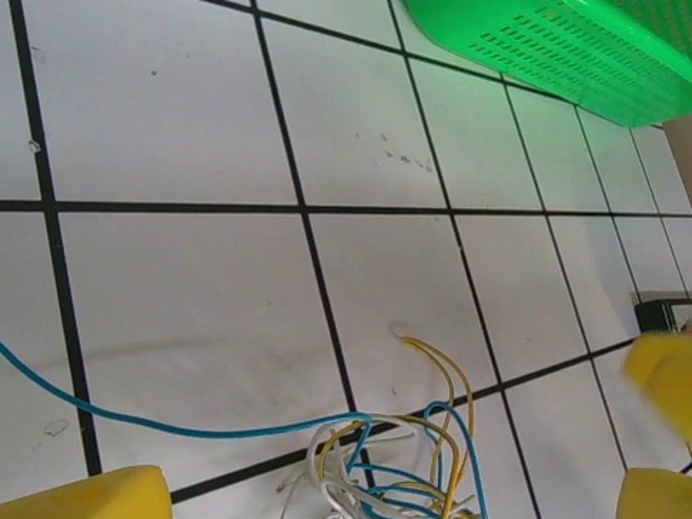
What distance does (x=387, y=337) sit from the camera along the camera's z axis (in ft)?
0.844

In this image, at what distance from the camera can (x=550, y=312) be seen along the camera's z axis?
13.54 inches

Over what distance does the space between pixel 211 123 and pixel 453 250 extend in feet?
0.462

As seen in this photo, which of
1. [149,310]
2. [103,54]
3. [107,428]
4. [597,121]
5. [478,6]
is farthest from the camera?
[597,121]

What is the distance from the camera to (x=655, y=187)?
520 millimetres

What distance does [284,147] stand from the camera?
0.844ft

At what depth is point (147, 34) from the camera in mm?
233

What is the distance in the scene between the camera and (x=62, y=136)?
19.9 centimetres

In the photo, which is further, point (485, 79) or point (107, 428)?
point (485, 79)

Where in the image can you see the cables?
[390, 515]

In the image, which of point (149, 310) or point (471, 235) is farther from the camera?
point (471, 235)

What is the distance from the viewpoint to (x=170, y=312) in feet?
0.659

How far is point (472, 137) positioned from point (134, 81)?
0.675ft

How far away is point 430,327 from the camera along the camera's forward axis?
27.5 cm

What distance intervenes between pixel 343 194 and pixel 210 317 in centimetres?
9.3

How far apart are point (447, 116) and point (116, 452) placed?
25.9 centimetres

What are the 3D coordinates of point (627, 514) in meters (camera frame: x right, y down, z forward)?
(0.046, 0.042, 0.087)

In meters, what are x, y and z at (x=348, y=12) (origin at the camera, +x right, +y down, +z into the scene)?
(0.002, -0.136, 0.317)
